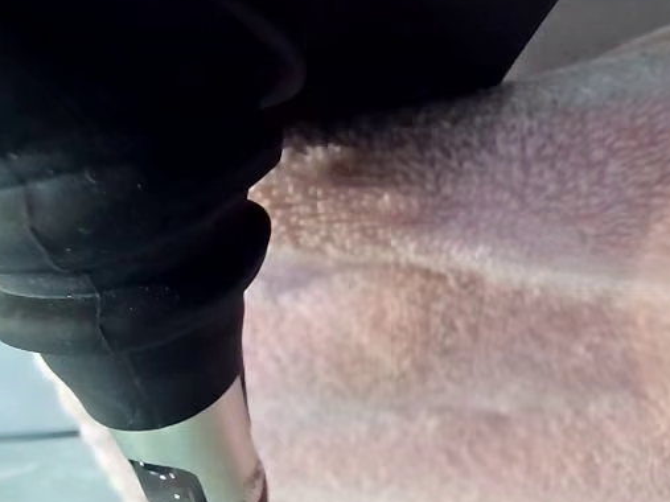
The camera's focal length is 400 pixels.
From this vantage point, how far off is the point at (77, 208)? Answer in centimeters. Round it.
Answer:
5 cm.
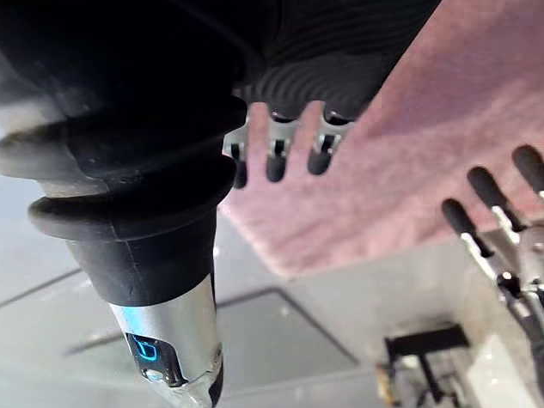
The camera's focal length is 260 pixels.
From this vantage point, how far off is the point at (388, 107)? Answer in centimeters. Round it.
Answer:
21 cm.
